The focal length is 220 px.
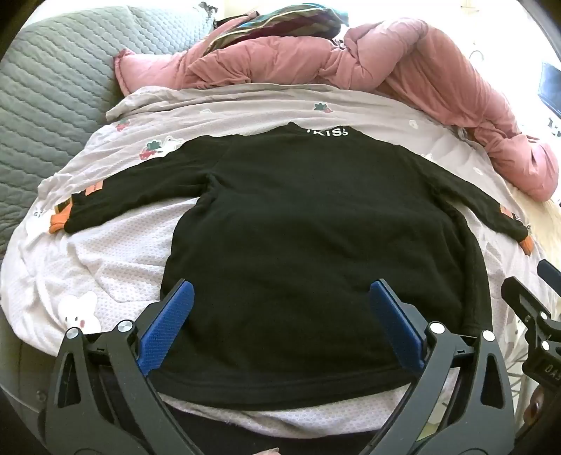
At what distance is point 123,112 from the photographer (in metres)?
0.49

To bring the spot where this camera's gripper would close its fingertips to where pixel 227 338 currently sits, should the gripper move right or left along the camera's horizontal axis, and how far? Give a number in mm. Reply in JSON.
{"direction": "left", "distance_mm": 43}

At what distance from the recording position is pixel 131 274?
0.571 feet

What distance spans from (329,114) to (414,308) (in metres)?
0.52

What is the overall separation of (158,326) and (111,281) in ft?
0.49

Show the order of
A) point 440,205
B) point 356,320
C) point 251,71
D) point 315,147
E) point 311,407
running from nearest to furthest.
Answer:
point 311,407 → point 356,320 → point 440,205 → point 315,147 → point 251,71

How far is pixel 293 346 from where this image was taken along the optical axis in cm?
15.4

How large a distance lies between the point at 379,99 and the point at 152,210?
686 mm

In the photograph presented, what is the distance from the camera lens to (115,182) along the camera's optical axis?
0.986ft

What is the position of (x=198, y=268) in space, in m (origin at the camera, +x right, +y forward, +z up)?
(-0.075, 0.185, -0.042)

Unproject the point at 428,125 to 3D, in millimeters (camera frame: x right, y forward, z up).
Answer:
(470, 515, 310)

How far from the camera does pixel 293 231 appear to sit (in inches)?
9.03

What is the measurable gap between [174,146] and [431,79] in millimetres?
766

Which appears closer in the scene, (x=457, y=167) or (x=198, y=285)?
(x=198, y=285)

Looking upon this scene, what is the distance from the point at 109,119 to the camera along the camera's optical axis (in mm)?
472

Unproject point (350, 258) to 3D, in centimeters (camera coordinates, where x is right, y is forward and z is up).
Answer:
(7.2, 21.3, -3.7)

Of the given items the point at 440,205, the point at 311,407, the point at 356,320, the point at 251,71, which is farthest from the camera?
the point at 251,71

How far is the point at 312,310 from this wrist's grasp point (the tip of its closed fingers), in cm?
6.7

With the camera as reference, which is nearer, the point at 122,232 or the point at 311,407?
the point at 311,407

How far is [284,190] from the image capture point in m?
0.29

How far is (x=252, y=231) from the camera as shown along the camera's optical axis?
0.737 feet

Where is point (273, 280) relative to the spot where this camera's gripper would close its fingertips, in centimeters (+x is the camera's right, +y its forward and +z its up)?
(-0.6, 6.2, -1.8)

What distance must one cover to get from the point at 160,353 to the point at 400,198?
13.25 inches

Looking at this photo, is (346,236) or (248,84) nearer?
(346,236)

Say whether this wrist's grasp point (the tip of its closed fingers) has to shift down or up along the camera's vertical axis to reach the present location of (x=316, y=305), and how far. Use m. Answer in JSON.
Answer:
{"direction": "down", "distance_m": 0.037}

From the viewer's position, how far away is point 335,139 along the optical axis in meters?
0.41

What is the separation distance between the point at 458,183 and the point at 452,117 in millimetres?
383
